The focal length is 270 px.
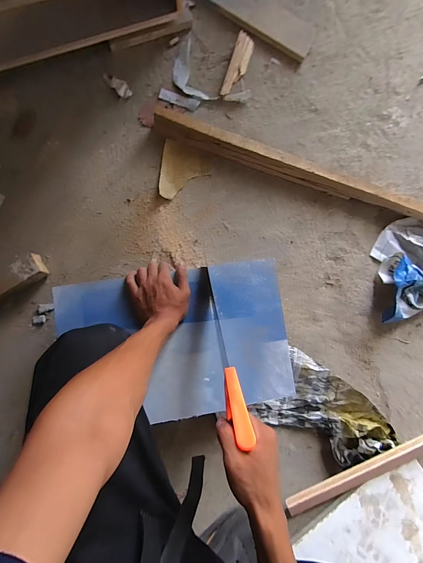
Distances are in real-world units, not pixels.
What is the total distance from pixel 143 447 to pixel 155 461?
3.5 centimetres

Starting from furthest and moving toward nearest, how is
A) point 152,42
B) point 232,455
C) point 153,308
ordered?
point 152,42
point 153,308
point 232,455

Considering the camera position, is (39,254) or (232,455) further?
(39,254)

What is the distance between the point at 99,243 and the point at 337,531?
819 millimetres

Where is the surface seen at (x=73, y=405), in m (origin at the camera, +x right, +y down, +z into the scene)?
(-0.120, 0.107, 0.232)

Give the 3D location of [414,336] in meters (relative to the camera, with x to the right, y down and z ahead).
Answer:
(0.498, 0.135, 0.657)

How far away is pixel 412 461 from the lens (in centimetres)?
62.6

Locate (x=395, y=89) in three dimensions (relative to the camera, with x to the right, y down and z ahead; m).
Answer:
(0.459, -0.479, 0.667)

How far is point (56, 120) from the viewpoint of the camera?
0.589 meters

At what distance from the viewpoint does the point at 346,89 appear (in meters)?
0.657

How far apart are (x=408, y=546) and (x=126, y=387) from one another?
789 millimetres

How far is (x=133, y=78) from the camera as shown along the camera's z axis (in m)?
0.608

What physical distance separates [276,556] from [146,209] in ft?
1.940

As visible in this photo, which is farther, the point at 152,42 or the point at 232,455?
the point at 152,42

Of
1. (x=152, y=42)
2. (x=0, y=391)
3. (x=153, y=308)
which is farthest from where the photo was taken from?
(x=152, y=42)

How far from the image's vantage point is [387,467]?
59.6 centimetres

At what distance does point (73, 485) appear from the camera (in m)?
0.183

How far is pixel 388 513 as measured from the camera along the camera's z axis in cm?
60.3

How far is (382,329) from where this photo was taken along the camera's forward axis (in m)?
0.645

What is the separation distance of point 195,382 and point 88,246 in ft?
1.208

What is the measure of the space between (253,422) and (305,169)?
1.723 feet

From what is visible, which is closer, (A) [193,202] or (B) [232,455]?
(B) [232,455]

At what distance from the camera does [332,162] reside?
2.126 ft
